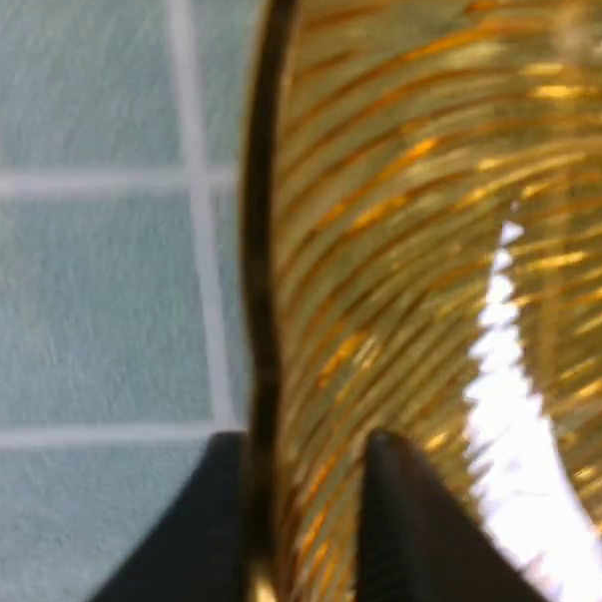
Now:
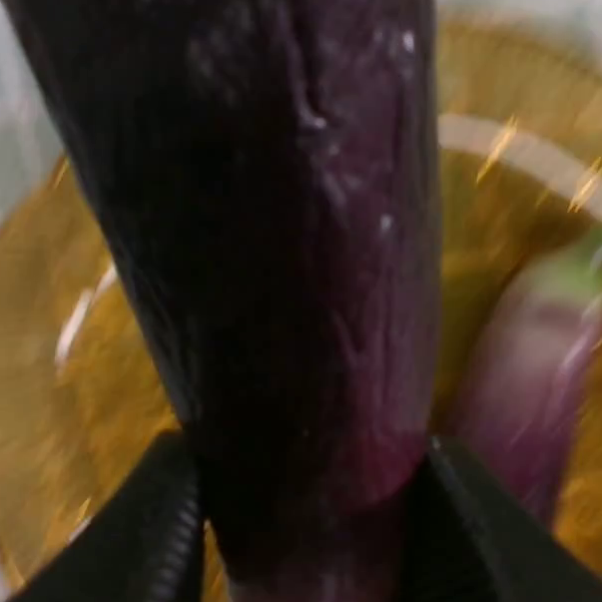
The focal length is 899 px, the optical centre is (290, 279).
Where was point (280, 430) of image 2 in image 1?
moved
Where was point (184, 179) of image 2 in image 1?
moved
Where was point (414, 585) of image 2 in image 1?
on the gripper
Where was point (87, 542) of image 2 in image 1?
on the gripper
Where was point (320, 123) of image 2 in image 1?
moved
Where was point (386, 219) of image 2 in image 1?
moved
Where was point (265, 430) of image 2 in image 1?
moved
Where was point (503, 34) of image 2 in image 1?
out of view
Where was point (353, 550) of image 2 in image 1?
moved
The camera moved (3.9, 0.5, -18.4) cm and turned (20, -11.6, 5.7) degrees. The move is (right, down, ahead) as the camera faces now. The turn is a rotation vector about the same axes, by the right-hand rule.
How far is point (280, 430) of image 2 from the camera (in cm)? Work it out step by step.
Same point in image 1: it moved, so can't triangulate
Depth ≈ 8.8 cm
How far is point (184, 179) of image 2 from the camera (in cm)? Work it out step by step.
Same point in image 1: it moved, so can't triangulate
Depth ≈ 7.4 cm
